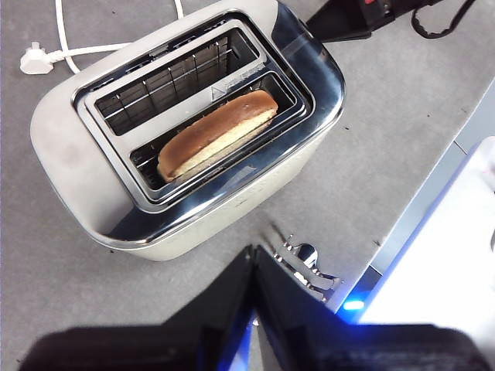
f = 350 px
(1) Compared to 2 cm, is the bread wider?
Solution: yes
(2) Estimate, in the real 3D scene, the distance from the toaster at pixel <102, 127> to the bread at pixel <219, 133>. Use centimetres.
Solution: 9.1 cm
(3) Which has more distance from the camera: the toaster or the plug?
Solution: the plug
